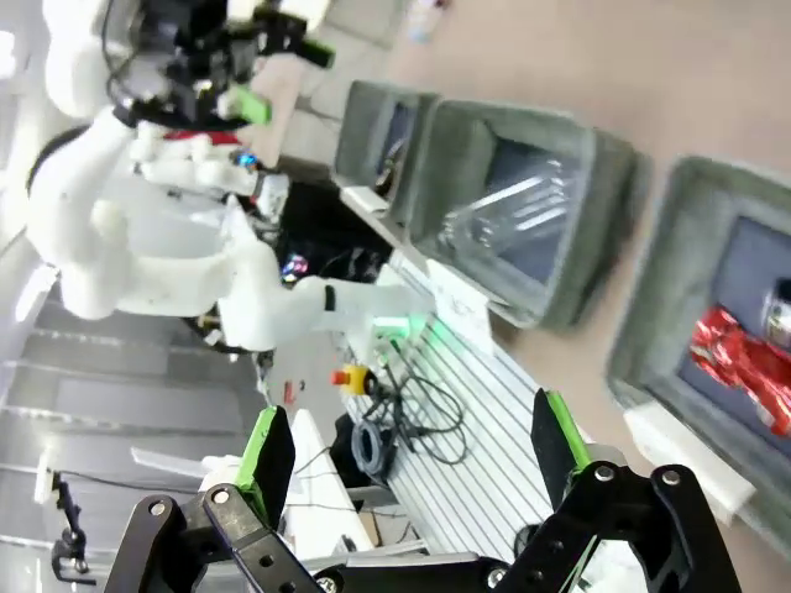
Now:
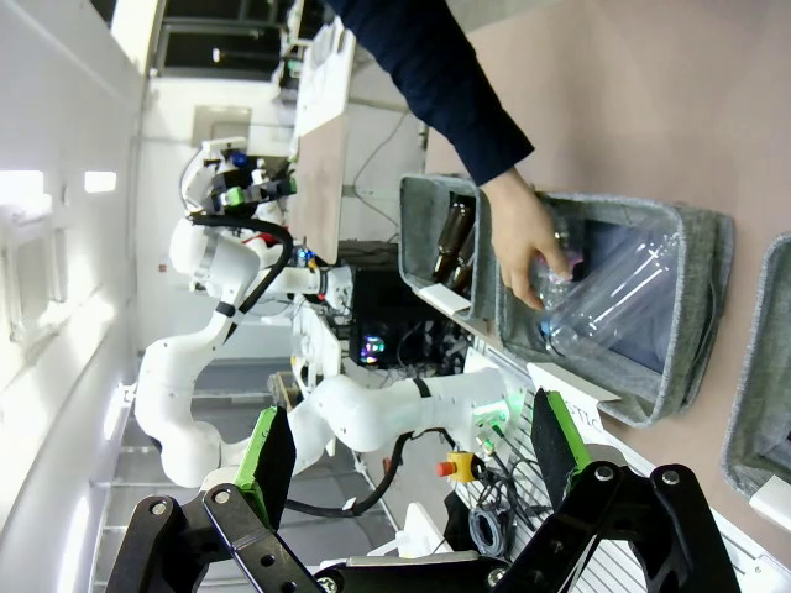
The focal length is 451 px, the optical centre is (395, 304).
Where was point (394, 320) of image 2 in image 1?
[322, 242]
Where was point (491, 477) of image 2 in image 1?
[380, 393]
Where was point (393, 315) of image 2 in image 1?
[321, 237]
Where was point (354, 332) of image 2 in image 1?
[279, 246]
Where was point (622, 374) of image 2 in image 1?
[519, 288]
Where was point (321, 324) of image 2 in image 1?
[249, 229]
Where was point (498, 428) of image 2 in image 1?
[396, 343]
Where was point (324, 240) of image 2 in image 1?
[268, 145]
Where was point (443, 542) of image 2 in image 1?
[323, 453]
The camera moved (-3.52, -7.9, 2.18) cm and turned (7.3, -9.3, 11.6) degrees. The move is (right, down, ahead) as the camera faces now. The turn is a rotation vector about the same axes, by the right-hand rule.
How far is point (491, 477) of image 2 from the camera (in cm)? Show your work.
Match in image 1: (380, 393)
Lens distortion: too large to triangulate
Depth ≈ 98.9 cm
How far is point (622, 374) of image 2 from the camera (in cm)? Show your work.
Match in image 1: (519, 288)
Lens distortion: too large to triangulate
Depth ≈ 50.3 cm
